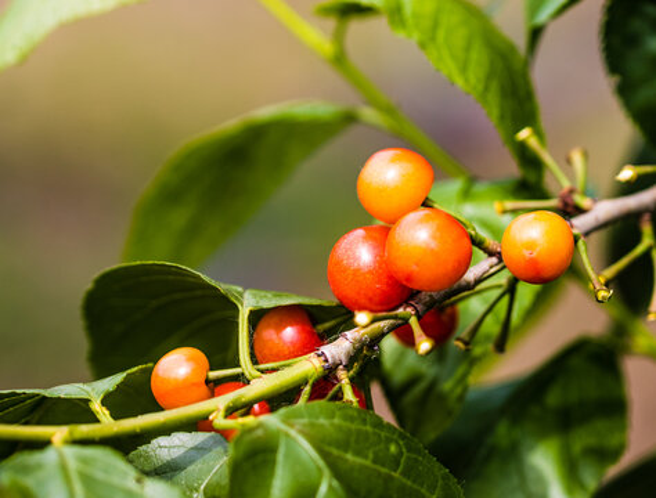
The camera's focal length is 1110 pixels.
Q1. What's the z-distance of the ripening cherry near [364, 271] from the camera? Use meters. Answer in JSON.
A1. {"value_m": 0.132}

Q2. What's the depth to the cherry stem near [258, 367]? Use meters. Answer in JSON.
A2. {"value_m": 0.127}

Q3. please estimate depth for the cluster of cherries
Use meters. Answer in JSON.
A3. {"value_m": 0.132}

